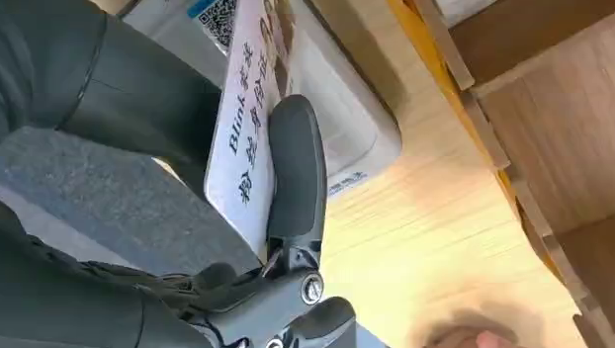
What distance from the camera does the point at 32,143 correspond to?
1194mm

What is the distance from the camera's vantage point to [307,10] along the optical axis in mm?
162

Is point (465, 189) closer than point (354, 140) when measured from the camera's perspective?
No

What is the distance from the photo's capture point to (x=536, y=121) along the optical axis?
165 mm

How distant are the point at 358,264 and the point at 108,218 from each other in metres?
1.328

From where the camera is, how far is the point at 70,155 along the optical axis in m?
1.232

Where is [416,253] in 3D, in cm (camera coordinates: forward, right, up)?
(30.8, 7.7, -5.7)

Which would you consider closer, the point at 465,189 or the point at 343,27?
the point at 343,27

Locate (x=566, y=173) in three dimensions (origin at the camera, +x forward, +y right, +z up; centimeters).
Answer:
(17.1, 10.0, 0.0)

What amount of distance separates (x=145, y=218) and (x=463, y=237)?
131.9cm

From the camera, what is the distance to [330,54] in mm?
169

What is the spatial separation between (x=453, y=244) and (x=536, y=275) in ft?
0.285

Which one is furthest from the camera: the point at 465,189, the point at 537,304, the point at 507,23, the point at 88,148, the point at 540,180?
the point at 88,148

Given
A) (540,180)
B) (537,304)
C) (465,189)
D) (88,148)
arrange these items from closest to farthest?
(540,180), (465,189), (537,304), (88,148)

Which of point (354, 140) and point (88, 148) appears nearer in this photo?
point (354, 140)

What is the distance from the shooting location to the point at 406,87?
0.212 metres

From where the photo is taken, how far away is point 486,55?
0.122 meters

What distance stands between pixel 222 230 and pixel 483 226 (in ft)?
4.227

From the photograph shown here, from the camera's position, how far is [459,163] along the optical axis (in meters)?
0.249

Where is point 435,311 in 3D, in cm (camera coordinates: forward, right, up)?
(36.7, 10.9, -11.8)

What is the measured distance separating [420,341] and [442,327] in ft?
0.096

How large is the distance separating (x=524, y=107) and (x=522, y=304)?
26.5 centimetres

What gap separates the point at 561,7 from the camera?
0.386ft
